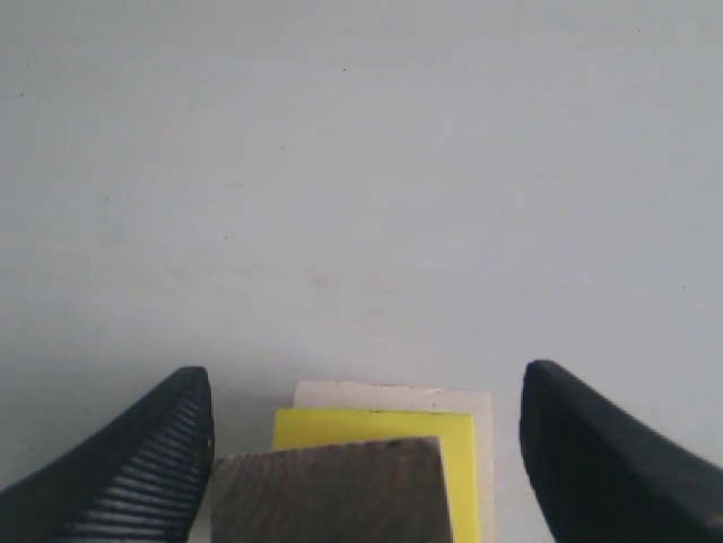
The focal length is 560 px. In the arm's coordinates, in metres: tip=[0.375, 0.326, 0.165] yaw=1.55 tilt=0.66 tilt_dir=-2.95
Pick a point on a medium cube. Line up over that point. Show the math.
Medium cube: pixel (328, 492)
Going straight down, the gripper lands at: (387, 408)
Offset right in the image ≈ -0.008 m
Offset up in the image ≈ -0.017 m
Image right, in the arm's axes = (cos(yaw), sin(yaw)) = (cos(1.55), sin(1.55)) = (0.021, 1.000)
Image up, in the arm's axes = (-sin(yaw), cos(yaw)) = (-1.000, 0.021)
Move = offset right * image right + offset up * image up = -0.008 * (0.021, 1.000) + (-0.017) * (-1.000, 0.021) = (0.017, -0.008) m
Target = tip + move = (0.375, 0.326) + (0.017, -0.008) = (0.392, 0.318) m
Length of the move = sqrt(0.017^2 + (-0.008)^2) = 0.019 m
Lined up before the move (within 0.02 m)? 0.019 < 0.02, so yes
